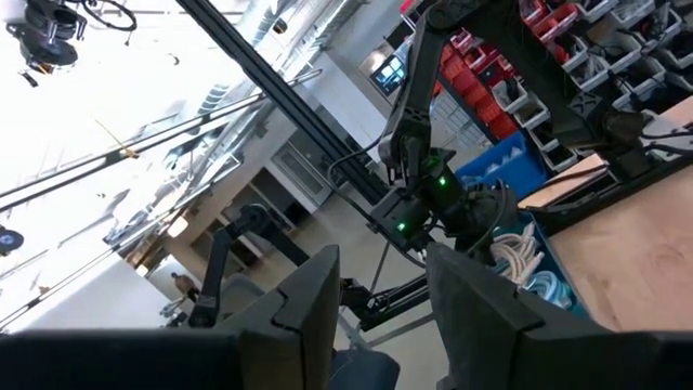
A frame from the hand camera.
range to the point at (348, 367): 138 cm.
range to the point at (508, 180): 221 cm.
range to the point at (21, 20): 210 cm.
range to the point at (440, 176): 48 cm.
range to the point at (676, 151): 52 cm.
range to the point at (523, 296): 7 cm.
